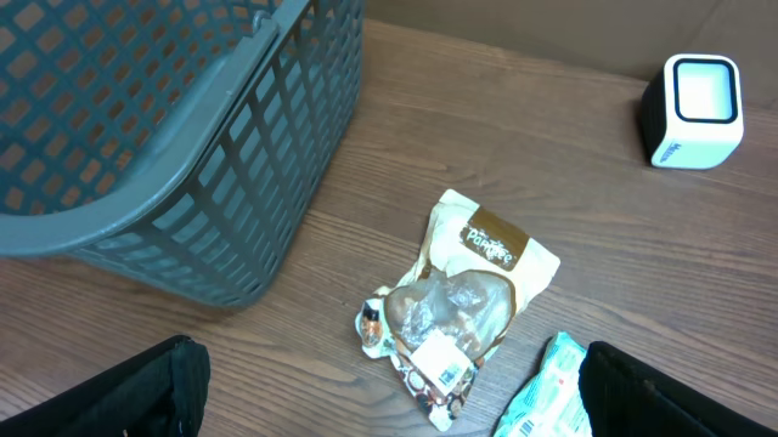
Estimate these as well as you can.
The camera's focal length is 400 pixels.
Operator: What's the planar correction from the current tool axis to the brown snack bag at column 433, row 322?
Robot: Right 4.2 centimeters; down 19.0 centimeters
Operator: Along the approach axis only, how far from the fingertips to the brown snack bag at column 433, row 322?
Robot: Approx. 23.5 centimeters
